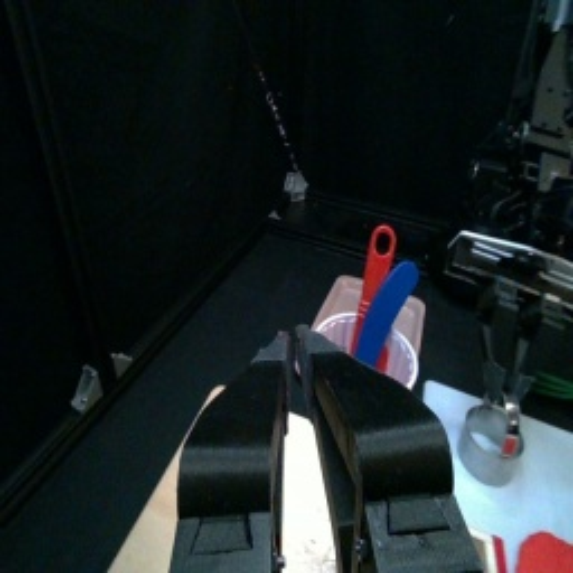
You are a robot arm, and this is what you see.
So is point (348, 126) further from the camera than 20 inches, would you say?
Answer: Yes.
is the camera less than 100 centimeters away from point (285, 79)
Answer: Yes.
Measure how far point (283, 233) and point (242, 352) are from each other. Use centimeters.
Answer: 32.8 centimeters.
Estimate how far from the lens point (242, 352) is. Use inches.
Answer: 21.3 inches.
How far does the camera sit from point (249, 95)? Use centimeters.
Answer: 69.3 centimeters.
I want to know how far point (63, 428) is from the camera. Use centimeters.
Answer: 42.7 centimeters.
